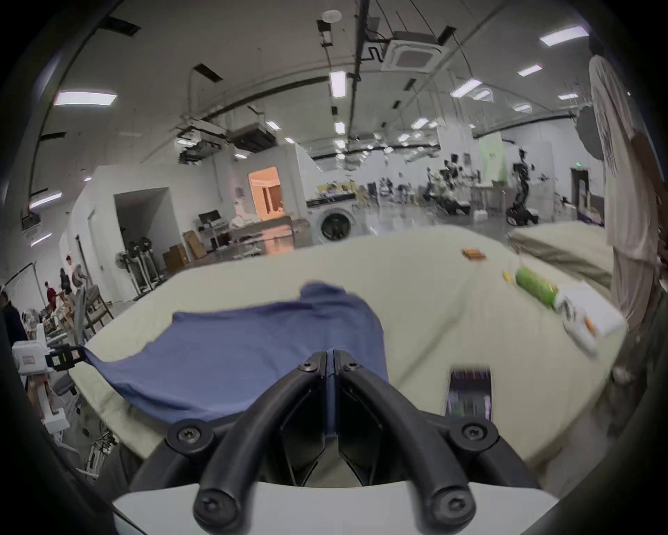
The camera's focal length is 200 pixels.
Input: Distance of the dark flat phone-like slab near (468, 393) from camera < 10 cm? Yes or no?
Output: no
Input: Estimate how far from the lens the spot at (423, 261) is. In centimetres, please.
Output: about 67.8 cm
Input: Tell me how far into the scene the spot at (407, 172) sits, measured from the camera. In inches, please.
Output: about 307.4 in
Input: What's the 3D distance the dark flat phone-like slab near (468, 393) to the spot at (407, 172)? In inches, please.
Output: about 368.0 in
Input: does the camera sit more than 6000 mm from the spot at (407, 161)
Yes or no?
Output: yes
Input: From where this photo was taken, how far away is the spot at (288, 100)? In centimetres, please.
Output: about 608.9 cm
